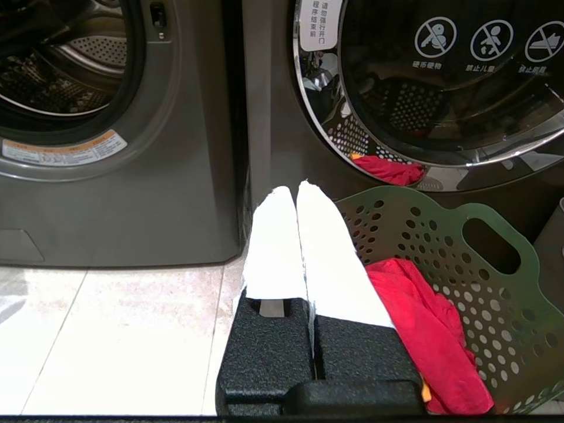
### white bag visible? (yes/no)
No

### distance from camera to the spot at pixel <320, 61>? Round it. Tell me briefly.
The depth is 54 centimeters.

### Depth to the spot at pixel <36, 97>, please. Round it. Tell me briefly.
It's 83 centimeters away.

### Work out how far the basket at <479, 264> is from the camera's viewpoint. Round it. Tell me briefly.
Its depth is about 61 centimeters.

